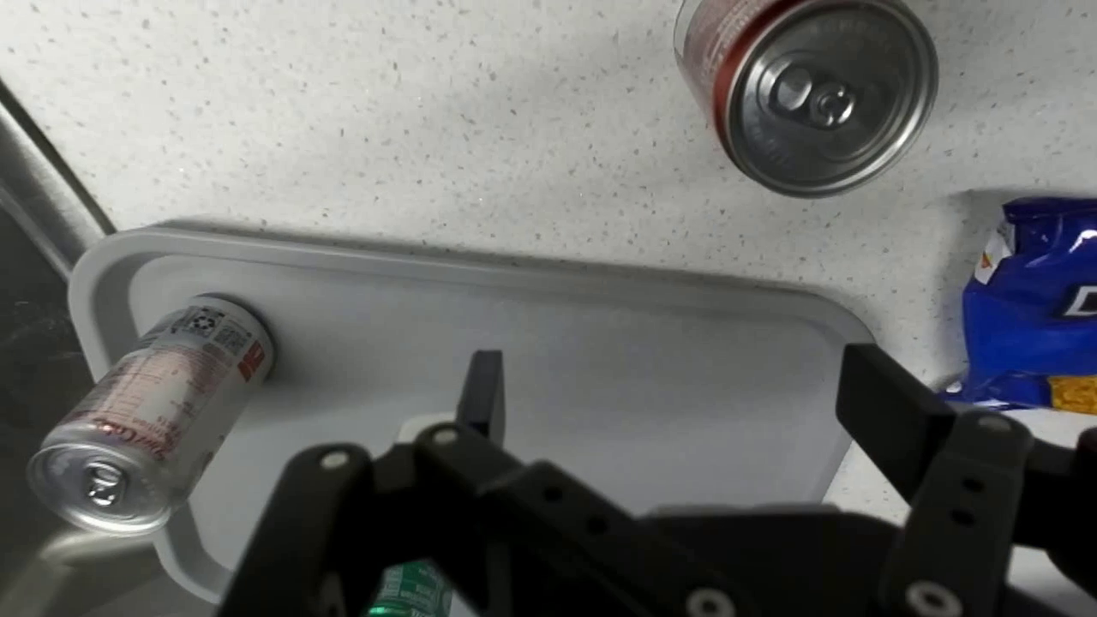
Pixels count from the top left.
<question>Distance of the green can near (413, 588) from the lens, in inches?</question>
<answer>12.5 inches</answer>
<question>Would you say the silver-grey can near (170, 403) or the red can near (823, 94) is farther from the camera?</question>
<answer>The silver-grey can</answer>
<question>Judging by the image, how wide do you think the silver-grey can near (170, 403) is, in inches?</question>
<answer>2.2 inches</answer>
